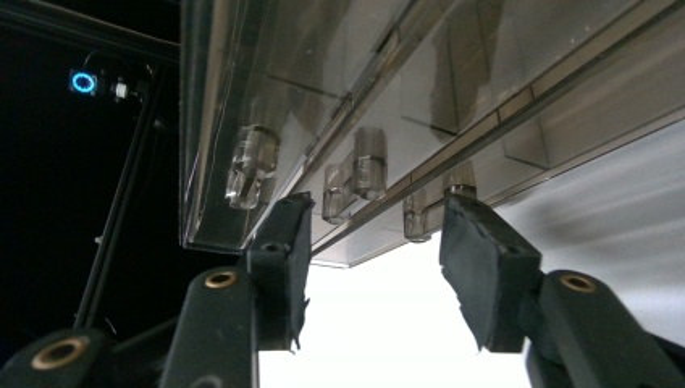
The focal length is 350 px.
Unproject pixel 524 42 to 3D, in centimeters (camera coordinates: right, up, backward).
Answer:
(3.5, 2.9, -6.6)

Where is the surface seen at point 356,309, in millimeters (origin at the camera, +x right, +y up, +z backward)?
(9, -71, -216)

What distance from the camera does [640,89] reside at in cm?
7.4

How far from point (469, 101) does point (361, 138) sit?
0.029 metres

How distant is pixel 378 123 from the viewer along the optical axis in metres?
0.091

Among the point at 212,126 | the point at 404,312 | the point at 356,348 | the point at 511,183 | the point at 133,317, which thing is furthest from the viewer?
the point at 133,317

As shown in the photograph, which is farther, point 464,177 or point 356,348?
point 356,348

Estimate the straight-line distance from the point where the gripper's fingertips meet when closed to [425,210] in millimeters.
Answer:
21

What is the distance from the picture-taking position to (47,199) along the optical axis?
89.4 centimetres

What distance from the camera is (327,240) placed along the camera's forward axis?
18.1cm

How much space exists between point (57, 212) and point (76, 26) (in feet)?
1.753

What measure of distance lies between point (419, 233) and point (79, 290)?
1027mm

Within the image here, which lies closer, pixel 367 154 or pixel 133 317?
pixel 367 154

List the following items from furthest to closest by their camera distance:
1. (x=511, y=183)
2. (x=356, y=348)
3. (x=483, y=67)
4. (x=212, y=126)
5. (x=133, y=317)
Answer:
(x=133, y=317)
(x=356, y=348)
(x=511, y=183)
(x=212, y=126)
(x=483, y=67)

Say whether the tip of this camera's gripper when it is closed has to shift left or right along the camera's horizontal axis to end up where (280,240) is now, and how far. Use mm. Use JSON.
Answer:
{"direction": "left", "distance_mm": 22}

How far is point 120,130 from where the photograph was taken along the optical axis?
1.046m

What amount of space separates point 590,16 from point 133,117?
4.090 ft

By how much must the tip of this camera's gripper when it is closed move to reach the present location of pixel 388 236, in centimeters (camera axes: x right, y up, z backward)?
(1.4, -1.2, -5.5)

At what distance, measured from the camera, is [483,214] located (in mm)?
84

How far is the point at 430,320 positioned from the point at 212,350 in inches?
4.60

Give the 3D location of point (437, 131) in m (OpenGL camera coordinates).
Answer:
(0.025, 0.017, -0.093)

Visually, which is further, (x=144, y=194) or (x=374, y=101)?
(x=144, y=194)

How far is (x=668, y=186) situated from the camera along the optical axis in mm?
80

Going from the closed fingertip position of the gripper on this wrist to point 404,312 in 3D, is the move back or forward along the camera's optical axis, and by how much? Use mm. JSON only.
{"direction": "forward", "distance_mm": 56}

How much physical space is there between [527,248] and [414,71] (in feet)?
0.140

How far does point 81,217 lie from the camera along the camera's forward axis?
3.004 feet

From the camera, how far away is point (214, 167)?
0.322 ft
